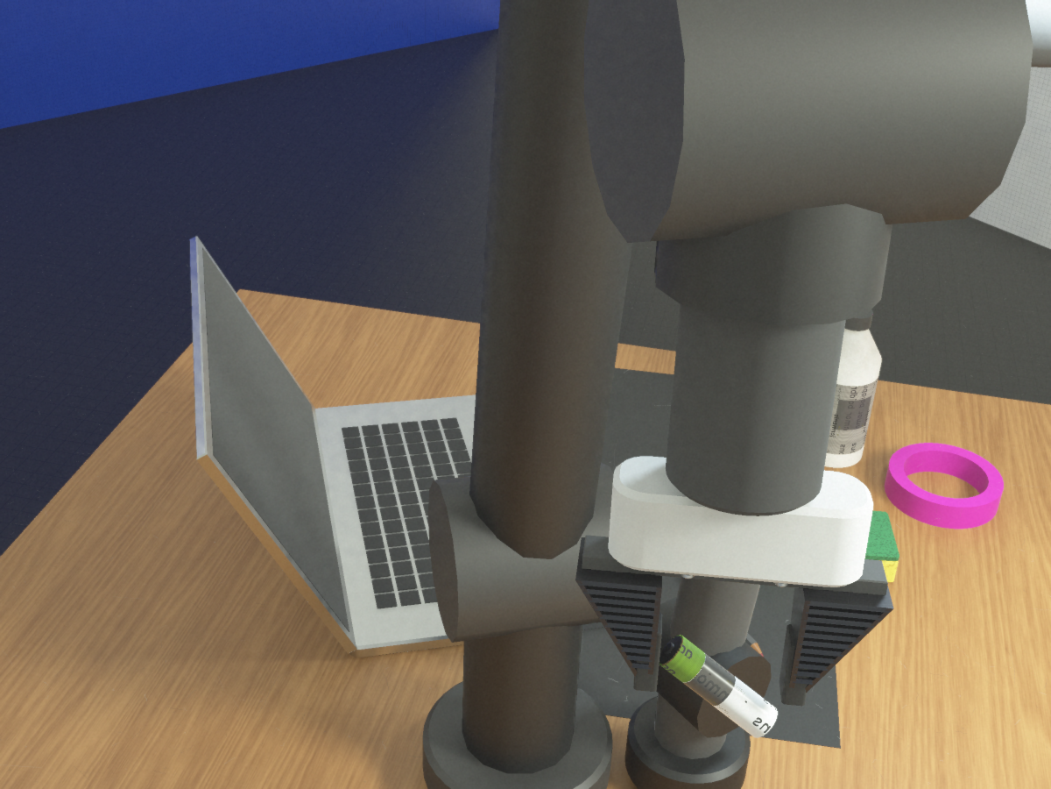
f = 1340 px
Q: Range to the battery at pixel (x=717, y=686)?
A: 51.7 centimeters.
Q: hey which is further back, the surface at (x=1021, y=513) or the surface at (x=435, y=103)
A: The surface at (x=435, y=103).
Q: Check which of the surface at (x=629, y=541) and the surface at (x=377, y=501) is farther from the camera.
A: The surface at (x=377, y=501).
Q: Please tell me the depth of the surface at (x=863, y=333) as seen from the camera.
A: 121.9 centimeters.
